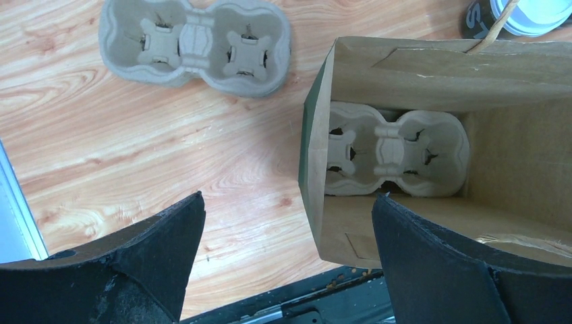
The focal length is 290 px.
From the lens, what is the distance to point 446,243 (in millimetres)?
86

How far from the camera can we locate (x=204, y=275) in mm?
420

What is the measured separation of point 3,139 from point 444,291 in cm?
55.3

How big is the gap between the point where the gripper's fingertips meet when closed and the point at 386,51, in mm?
92

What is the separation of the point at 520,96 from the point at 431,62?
133 mm

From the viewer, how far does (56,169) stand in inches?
16.00

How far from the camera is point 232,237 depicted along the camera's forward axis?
0.417 m

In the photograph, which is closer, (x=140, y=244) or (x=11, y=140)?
(x=140, y=244)

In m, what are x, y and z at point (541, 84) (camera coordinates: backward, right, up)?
(-0.202, 0.176, 0.056)

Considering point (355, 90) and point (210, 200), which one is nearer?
point (355, 90)

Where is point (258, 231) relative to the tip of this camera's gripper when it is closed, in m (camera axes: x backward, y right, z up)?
(-0.268, -0.045, -0.078)

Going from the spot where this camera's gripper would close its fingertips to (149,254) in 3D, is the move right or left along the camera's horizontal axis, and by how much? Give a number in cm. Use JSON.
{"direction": "left", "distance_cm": 4.2}

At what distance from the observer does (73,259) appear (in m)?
0.066

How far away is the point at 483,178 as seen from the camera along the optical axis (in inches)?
13.21

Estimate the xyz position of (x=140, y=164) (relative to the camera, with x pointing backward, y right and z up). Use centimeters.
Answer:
(-40.8, -21.2, 0.1)

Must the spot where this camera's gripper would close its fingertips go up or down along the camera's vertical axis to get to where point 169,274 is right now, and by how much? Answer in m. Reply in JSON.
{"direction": "down", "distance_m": 0.022}

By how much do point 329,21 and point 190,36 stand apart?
7.45 inches

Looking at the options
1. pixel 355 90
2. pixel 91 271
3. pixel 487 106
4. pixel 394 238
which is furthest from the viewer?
pixel 487 106

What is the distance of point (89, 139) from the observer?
40.5cm

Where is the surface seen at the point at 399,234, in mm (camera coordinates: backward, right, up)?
(-113, 42, -27)

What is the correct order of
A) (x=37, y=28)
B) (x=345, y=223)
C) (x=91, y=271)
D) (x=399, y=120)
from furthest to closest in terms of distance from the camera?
(x=37, y=28), (x=399, y=120), (x=345, y=223), (x=91, y=271)

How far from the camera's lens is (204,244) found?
0.417 metres

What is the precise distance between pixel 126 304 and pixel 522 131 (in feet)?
1.101

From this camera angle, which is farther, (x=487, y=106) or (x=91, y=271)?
(x=487, y=106)

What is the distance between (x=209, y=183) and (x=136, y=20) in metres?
0.224

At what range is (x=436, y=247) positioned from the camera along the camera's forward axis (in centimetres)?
8.5

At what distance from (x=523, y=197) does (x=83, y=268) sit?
335 millimetres
